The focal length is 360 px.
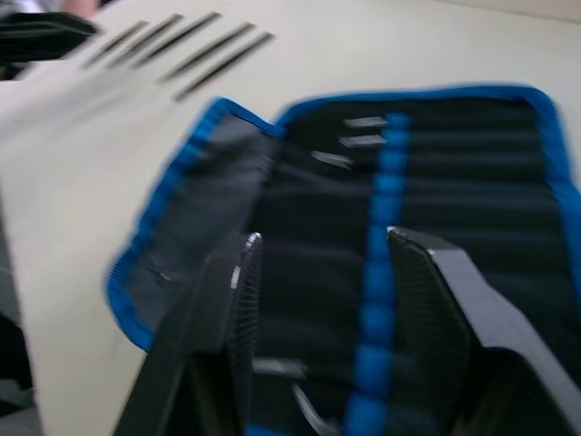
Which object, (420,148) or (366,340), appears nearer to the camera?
(366,340)

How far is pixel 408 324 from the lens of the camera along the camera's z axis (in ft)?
0.293

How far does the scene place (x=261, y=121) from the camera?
0.763 feet

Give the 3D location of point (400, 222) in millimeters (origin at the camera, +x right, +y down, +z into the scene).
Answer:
(52, 3, 167)

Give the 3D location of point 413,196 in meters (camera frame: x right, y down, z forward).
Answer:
(0.060, -0.010, 0.174)

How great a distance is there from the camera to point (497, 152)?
0.568 ft

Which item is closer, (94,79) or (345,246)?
(345,246)

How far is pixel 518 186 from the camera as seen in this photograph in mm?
160

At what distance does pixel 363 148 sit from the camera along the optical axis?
0.661 feet

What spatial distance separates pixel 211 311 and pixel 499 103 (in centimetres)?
19.3

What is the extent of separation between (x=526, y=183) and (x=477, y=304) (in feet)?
0.414

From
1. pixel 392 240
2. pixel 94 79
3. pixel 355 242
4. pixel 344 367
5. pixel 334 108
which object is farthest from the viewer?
pixel 94 79

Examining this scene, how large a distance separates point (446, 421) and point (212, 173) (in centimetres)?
17.4

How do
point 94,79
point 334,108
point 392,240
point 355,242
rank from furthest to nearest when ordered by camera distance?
point 94,79, point 334,108, point 355,242, point 392,240

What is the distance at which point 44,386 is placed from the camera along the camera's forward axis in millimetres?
165

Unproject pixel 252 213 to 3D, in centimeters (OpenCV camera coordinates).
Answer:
(-2.1, -0.2, 19.8)

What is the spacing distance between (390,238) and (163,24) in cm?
45.5

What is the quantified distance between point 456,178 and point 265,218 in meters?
0.099

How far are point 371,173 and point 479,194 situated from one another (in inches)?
2.09

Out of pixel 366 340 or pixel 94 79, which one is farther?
pixel 94 79

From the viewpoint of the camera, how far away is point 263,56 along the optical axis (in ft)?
1.003

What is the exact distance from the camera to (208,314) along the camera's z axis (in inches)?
2.47

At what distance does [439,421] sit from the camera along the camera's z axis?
0.072 m
